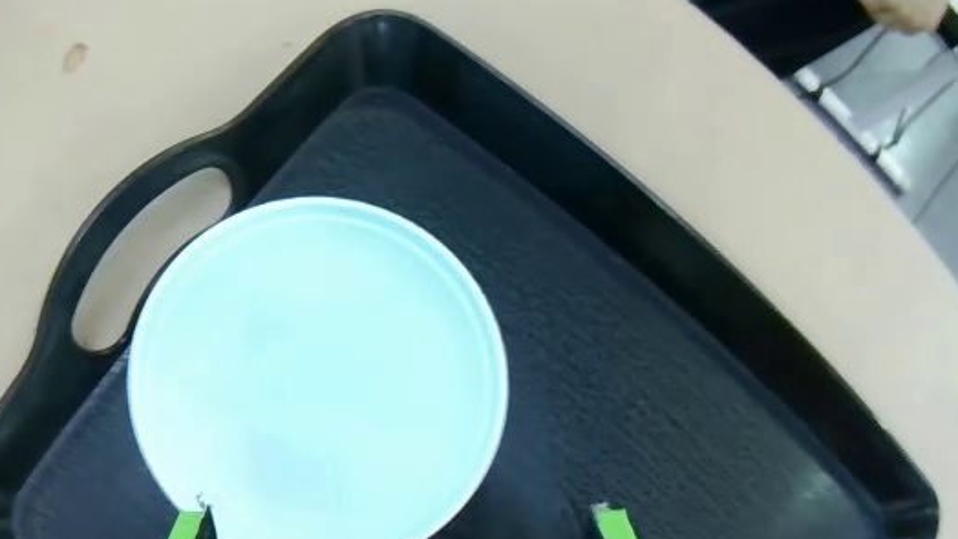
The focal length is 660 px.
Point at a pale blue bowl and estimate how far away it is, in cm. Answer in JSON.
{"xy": [315, 380], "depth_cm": 19.1}
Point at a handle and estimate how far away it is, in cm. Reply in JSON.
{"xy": [149, 253], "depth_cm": 24.8}
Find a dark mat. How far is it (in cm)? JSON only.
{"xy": [677, 373], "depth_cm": 26.9}
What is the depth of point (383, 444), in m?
0.191
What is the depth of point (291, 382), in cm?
19.0
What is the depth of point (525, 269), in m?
0.267
